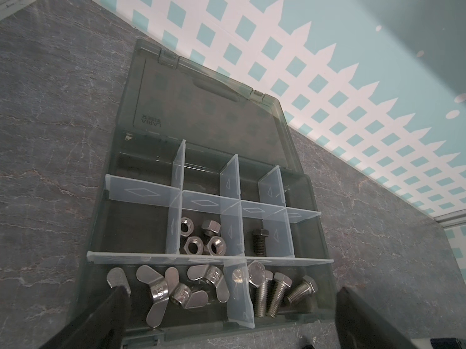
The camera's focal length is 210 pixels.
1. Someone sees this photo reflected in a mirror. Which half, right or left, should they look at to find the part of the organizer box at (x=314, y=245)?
left
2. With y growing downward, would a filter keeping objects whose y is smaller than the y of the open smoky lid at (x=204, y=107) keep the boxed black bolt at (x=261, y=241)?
no
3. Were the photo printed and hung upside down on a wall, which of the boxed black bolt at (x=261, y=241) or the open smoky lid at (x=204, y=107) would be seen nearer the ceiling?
the boxed black bolt
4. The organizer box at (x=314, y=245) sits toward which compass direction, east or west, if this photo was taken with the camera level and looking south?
west
